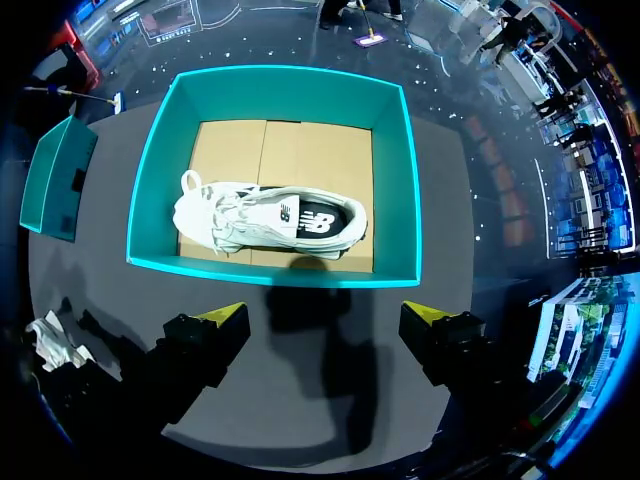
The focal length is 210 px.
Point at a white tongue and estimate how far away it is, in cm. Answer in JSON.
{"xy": [278, 212], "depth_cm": 25.4}
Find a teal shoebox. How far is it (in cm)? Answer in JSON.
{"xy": [254, 92], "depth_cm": 28.4}
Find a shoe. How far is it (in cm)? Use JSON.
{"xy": [227, 217], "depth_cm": 24.5}
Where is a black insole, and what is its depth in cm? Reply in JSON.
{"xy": [321, 220], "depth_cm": 30.5}
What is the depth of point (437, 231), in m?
0.403
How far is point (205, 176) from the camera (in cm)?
33.3
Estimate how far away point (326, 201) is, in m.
0.289
